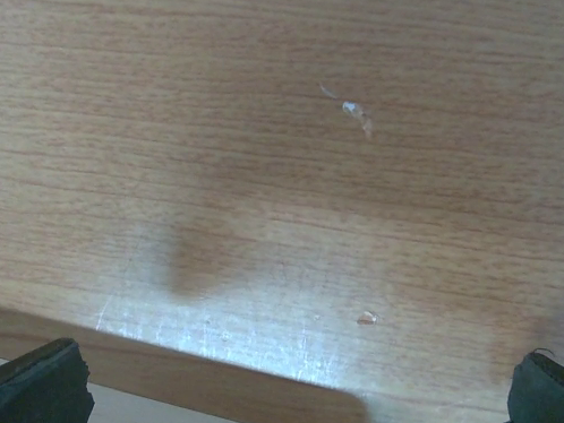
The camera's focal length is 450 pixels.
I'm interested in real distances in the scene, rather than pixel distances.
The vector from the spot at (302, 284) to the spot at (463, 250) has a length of 37 mm.
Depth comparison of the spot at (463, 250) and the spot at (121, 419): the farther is the spot at (121, 419).
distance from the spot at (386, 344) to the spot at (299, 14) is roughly 75 mm
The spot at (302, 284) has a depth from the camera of 104 mm.
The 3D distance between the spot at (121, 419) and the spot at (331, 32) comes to 106 mm.
